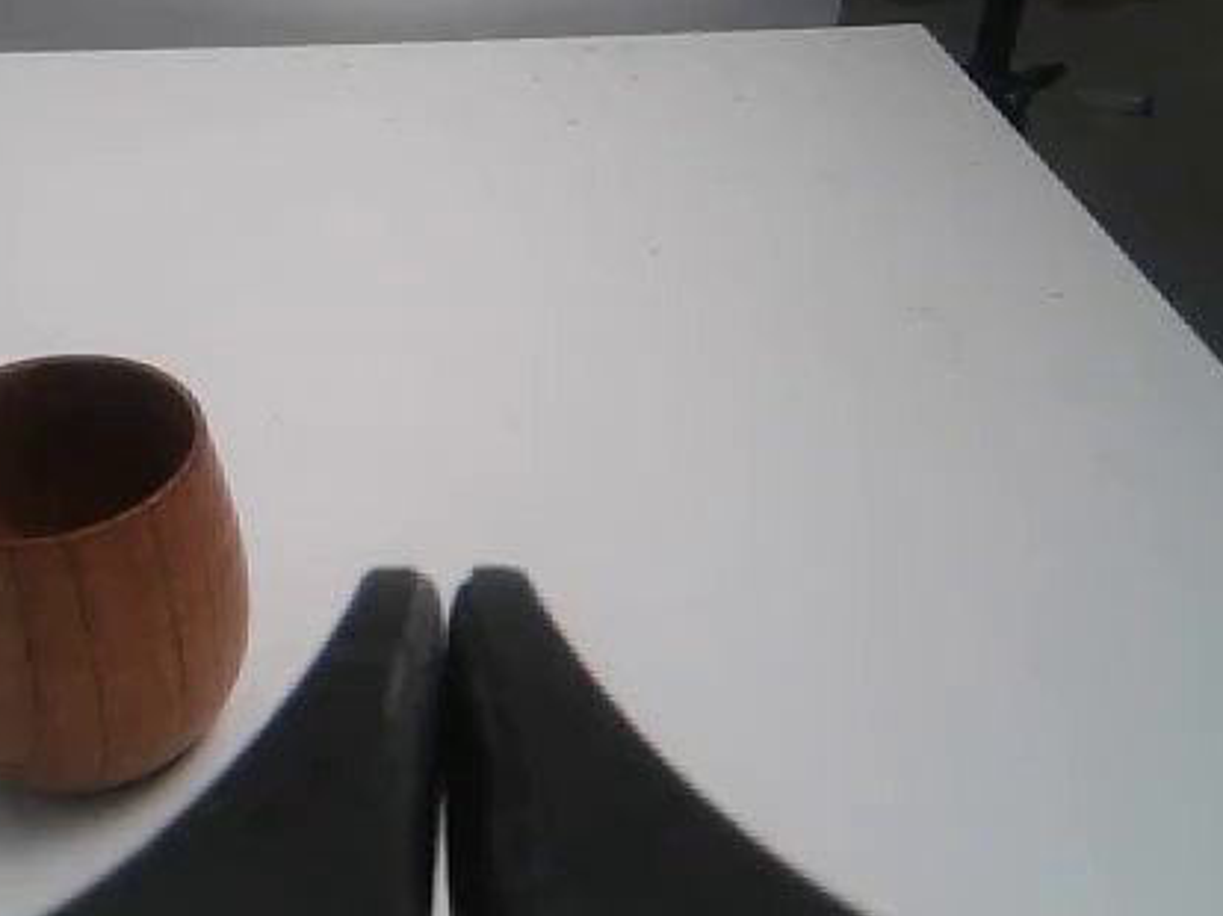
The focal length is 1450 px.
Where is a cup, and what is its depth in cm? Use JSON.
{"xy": [66, 571], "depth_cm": 28.2}
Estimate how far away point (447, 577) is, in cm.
38.8
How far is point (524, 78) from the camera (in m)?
0.665
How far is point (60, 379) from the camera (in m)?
0.332
